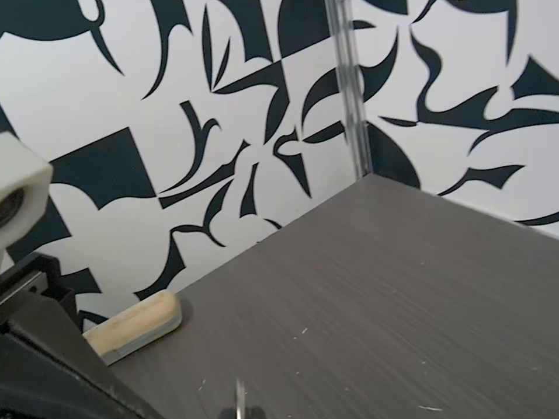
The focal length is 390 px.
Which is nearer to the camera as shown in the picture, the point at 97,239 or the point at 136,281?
the point at 97,239

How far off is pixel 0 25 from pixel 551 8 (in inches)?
29.73

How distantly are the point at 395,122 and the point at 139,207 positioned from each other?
547 millimetres

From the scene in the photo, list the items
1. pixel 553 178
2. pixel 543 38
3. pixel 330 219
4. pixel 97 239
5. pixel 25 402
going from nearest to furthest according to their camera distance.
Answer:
pixel 25 402 → pixel 543 38 → pixel 553 178 → pixel 97 239 → pixel 330 219

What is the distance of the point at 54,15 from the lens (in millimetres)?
564

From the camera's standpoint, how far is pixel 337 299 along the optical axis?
0.626m

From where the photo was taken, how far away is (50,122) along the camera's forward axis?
1.972 ft

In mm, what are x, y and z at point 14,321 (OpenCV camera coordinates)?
(-108, 42, 149)

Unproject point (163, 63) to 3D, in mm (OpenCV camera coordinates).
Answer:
(-211, -242, 673)

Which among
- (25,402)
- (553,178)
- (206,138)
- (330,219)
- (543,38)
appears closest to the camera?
(25,402)

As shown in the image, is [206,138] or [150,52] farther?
[206,138]

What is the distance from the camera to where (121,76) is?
64.1 centimetres

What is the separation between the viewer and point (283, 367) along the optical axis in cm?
54.2

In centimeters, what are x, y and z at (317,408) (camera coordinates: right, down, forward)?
(4.2, 22.6, 48.4)

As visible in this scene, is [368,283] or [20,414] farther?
[368,283]

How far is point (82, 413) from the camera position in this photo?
0.137m

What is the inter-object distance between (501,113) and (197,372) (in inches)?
23.53

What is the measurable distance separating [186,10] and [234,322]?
507 millimetres

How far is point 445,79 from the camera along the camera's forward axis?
0.704 m

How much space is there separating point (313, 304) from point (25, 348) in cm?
51.3

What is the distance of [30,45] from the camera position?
0.558 metres

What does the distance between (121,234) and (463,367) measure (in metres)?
0.580

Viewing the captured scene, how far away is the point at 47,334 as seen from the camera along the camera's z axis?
0.152 metres
